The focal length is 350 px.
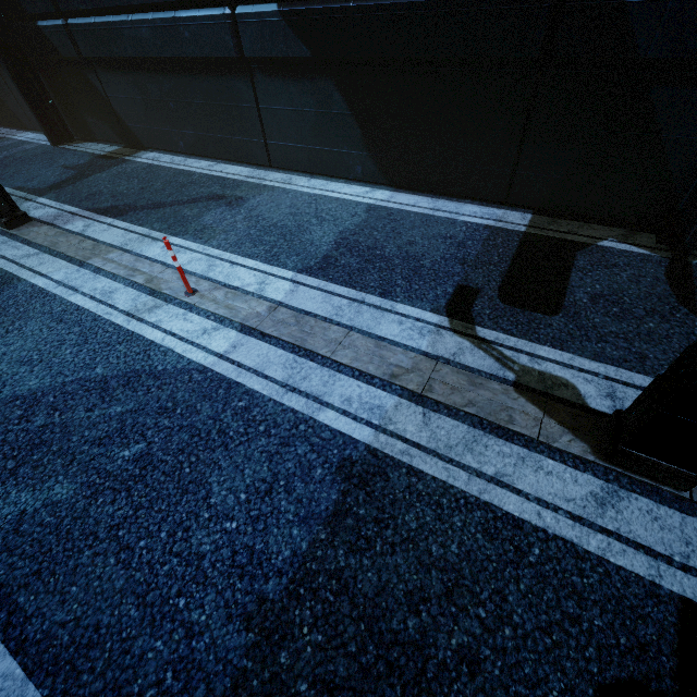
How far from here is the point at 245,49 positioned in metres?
7.33

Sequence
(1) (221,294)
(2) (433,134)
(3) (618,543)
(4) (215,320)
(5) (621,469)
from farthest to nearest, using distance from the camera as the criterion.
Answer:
(2) (433,134)
(1) (221,294)
(4) (215,320)
(5) (621,469)
(3) (618,543)

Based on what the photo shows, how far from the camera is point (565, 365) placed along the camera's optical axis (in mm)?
4168

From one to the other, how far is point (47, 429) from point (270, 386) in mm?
2591

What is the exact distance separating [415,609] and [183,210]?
8447mm

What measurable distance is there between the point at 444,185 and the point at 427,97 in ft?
5.28

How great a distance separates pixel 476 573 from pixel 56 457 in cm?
435

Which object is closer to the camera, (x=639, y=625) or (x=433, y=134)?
(x=639, y=625)

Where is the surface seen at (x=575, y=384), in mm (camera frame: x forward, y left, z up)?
(3971, -2587, -416)

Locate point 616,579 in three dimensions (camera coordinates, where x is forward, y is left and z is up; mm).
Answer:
(2711, -2088, -1800)

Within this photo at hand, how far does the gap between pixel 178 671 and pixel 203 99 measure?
36.5 ft

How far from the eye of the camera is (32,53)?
10.7 m

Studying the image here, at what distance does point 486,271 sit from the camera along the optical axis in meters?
5.55

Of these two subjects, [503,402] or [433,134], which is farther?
[433,134]

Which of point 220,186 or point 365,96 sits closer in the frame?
point 365,96

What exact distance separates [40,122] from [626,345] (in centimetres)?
1742

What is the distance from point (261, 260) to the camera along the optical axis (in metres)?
6.22

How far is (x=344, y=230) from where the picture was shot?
6.77 meters

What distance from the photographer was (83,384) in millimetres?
4473

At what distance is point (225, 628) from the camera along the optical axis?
8.75 feet

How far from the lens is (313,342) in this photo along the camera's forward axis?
15.4 feet

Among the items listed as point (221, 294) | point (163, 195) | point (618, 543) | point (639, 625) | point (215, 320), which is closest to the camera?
point (639, 625)

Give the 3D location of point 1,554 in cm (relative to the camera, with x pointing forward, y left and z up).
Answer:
(314, 312, -186)
